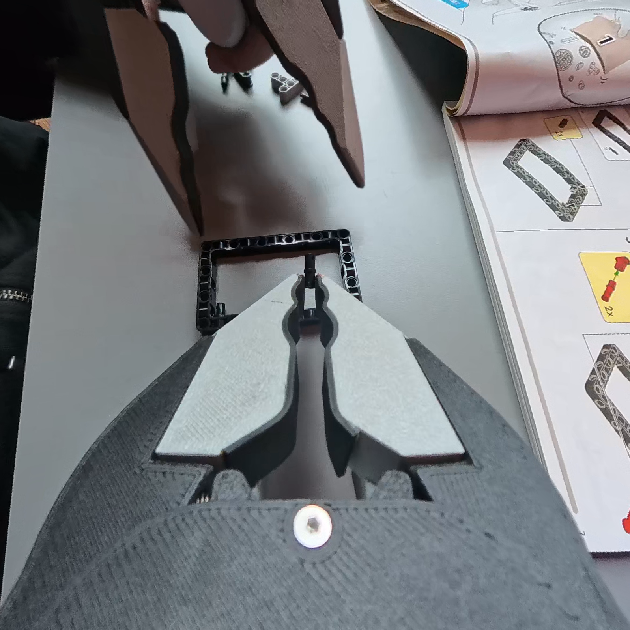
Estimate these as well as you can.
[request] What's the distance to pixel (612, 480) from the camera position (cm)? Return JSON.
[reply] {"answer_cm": 14.1}
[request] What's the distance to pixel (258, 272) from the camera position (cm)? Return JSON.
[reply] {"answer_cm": 18.5}
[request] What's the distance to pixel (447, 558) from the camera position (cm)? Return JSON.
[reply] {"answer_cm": 4.8}
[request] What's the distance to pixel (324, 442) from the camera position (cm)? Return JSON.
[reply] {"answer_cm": 15.0}
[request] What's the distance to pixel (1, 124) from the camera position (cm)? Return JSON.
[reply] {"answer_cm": 20.4}
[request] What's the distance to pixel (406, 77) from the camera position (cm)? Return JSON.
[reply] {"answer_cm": 25.0}
